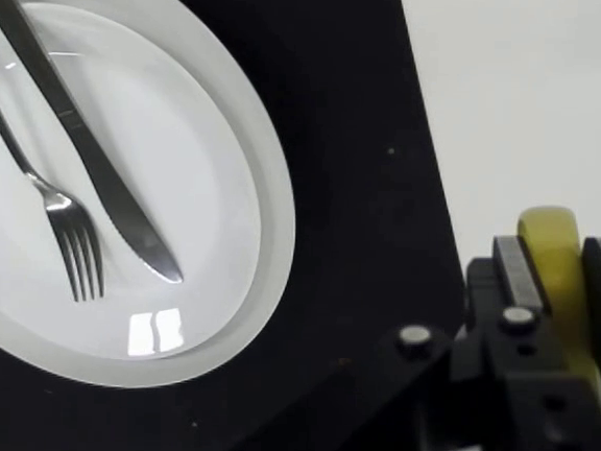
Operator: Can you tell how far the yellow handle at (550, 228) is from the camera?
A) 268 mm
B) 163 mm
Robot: B
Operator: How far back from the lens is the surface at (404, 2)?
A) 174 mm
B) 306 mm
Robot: B
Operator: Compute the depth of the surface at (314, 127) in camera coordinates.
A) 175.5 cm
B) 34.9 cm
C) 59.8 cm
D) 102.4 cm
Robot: B
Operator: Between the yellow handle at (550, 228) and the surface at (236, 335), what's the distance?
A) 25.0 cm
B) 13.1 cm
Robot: A
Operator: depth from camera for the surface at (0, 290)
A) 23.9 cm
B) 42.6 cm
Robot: B
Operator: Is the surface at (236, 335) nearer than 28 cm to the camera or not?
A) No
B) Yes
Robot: A
